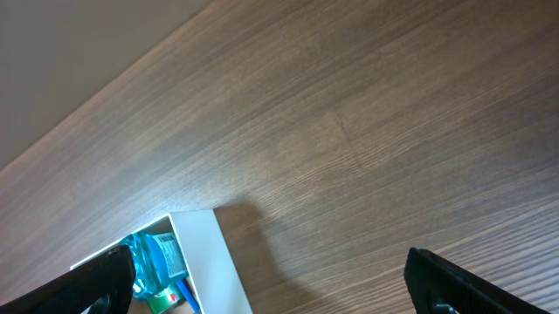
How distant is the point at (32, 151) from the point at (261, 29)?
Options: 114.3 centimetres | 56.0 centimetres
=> 56.0 centimetres
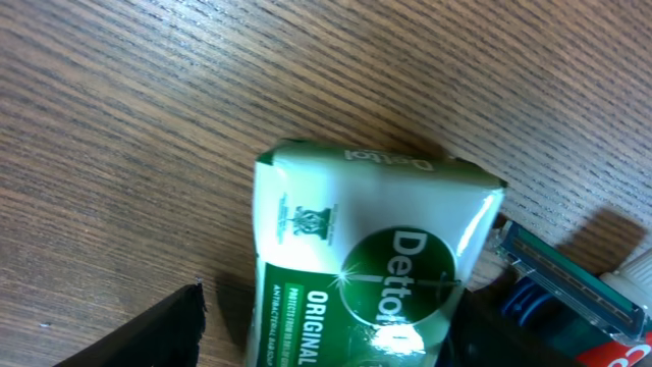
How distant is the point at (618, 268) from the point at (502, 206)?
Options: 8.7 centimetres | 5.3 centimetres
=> 5.3 centimetres
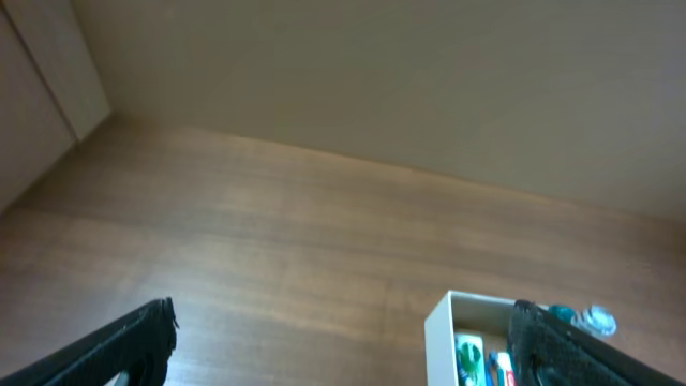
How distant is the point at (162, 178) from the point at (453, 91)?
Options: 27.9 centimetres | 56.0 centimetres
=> 56.0 centimetres
